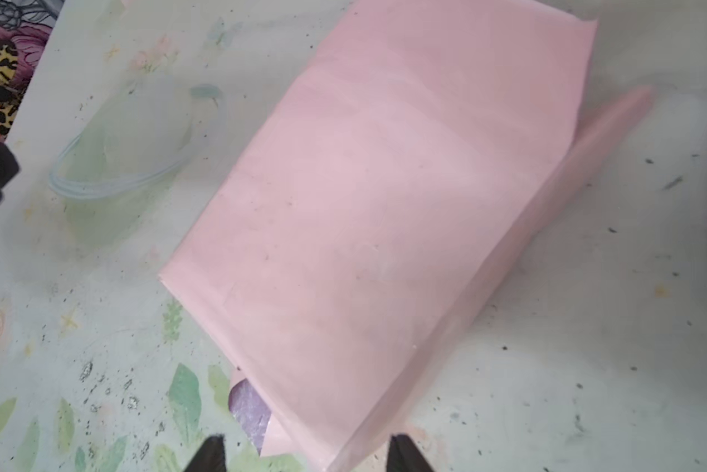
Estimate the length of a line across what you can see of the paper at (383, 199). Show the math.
Actual size: about 20.2 cm
Edge pixels: (251, 382), (529, 0)
Size in the image = sqrt((529 - 251)^2 + (382 - 0)^2) = 472 px
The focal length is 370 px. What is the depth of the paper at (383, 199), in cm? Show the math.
Depth = focal length * actual size / size in the image = 370 * 20.2 / 472 = 15.8 cm
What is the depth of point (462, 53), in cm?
16.9
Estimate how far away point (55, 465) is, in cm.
32.5
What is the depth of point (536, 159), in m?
0.143
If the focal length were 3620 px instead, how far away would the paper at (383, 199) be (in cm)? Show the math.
Depth = focal length * actual size / size in the image = 3620 * 20.2 / 472 = 154.9 cm
